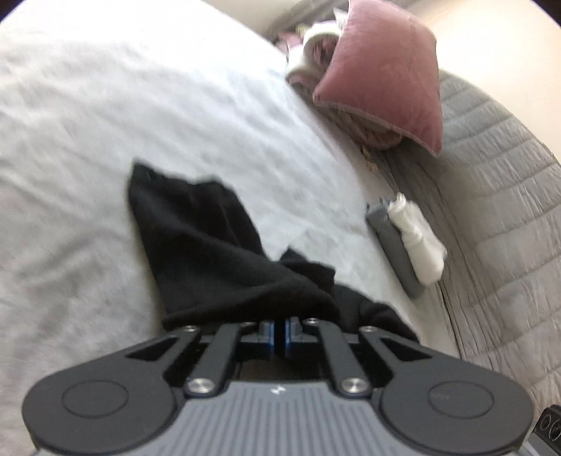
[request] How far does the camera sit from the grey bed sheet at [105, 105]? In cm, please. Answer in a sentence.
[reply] It's about 18.1 centimeters away.
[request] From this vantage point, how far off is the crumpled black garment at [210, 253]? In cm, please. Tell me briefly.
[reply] Roughly 15.0 centimeters.
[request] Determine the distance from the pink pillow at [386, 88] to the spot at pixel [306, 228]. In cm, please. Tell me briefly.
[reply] Approximately 55.3 centimeters.
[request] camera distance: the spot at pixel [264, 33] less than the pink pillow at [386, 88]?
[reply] no
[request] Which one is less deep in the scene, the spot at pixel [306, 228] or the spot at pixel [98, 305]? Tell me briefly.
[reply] The spot at pixel [98, 305].
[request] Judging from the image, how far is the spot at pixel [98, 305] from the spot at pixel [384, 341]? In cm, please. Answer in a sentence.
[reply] The distance is about 13.9 centimeters.
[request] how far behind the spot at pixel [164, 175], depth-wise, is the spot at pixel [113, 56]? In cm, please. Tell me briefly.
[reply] Roughly 4.1 centimeters.
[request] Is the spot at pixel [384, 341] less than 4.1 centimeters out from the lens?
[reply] no
